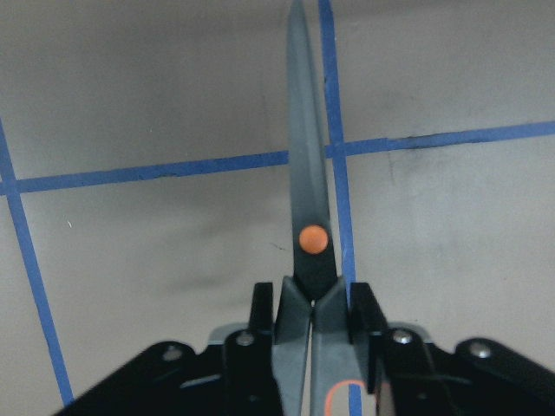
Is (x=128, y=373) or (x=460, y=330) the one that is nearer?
(x=128, y=373)

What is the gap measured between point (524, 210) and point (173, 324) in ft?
0.942

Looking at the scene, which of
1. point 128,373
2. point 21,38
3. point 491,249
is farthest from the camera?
point 491,249

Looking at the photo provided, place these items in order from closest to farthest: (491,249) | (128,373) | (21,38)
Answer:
(128,373) → (21,38) → (491,249)

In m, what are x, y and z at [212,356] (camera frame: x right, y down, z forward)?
(-0.019, 0.040, 0.107)

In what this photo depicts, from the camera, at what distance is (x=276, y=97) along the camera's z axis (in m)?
0.286

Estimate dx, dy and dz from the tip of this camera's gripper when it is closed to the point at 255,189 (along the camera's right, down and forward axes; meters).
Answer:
(-0.033, -0.051, 0.140)

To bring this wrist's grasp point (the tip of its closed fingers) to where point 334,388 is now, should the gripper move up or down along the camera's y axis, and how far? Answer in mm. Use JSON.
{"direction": "down", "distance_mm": 28}

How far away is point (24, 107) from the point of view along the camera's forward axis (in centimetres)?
28.0

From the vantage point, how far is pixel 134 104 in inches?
11.13

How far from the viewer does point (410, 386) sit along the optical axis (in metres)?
0.084

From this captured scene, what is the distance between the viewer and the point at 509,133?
299 mm

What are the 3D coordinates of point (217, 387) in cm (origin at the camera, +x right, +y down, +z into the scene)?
(-1.4, 3.7, 8.3)

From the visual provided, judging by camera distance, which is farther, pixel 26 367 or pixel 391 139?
pixel 26 367

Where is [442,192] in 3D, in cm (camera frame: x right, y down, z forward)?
(11.9, -1.0, 30.6)

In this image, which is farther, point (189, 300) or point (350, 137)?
point (189, 300)

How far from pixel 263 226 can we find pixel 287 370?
16.7cm

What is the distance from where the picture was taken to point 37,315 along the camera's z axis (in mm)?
314

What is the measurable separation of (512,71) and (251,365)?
0.949ft

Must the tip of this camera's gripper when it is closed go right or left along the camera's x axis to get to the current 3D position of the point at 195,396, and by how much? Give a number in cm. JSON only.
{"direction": "left", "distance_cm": 3.4}

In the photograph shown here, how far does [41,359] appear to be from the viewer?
0.322 m

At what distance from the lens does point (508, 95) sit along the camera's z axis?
293 mm

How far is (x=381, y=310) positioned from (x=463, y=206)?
0.209 metres

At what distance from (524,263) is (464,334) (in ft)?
0.245

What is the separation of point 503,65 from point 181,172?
24.3 cm

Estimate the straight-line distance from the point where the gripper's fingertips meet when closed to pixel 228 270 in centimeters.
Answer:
16.3

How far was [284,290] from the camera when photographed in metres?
0.145
